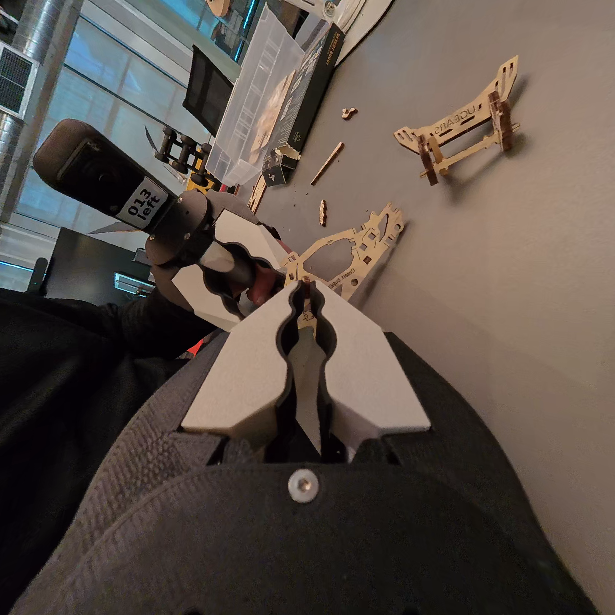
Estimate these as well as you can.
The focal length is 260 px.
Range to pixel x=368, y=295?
around 0.17 meters

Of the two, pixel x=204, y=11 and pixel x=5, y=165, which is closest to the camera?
pixel x=5, y=165

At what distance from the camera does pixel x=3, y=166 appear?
around 3.20 meters

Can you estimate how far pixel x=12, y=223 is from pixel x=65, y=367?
around 5.47 meters

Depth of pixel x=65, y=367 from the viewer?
around 0.26 meters

